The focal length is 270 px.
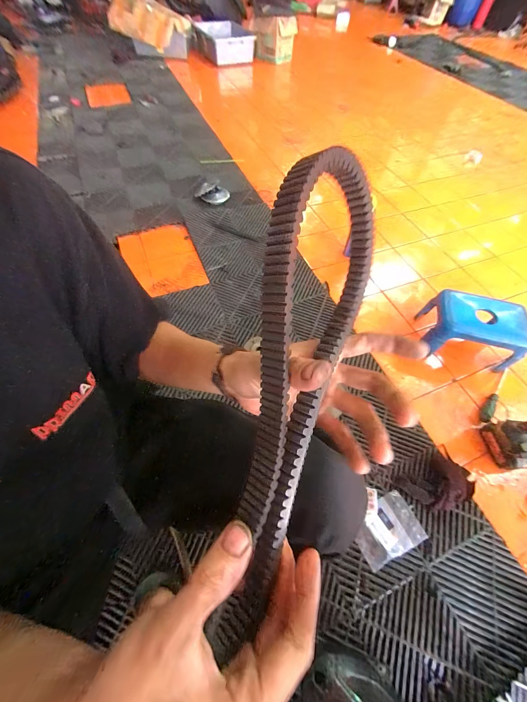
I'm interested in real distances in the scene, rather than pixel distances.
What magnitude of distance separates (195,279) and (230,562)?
97.8 centimetres

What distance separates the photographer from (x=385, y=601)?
0.563 m

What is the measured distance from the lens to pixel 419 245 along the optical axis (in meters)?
1.189

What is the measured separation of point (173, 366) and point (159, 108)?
2.262 m

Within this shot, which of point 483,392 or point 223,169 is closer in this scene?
point 483,392

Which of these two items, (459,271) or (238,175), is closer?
(459,271)

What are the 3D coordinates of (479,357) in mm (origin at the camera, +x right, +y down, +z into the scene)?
(713, 23, 878)

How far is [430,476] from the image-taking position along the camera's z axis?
26.21 inches

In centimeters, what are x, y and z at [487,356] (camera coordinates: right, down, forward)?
(74.9, 2.0, 88.9)

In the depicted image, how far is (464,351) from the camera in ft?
2.934

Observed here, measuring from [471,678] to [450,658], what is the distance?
3.9 centimetres

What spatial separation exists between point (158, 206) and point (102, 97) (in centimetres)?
154.5

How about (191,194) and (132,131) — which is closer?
(191,194)

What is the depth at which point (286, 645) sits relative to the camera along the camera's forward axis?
157 mm

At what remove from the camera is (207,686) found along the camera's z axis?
0.138 meters

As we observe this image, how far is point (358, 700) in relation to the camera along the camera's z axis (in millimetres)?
439

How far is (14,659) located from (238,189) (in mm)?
1597

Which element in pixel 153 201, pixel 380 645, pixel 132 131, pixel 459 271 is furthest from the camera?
pixel 132 131

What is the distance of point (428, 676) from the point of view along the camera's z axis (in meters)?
0.509

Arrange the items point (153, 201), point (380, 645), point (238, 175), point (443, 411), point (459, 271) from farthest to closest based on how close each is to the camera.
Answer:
1. point (238, 175)
2. point (153, 201)
3. point (459, 271)
4. point (443, 411)
5. point (380, 645)

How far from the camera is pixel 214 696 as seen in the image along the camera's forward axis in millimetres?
137

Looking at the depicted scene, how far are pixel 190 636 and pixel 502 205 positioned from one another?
1998mm

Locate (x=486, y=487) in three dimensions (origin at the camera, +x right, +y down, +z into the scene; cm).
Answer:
(57.6, 35.2, 68.6)
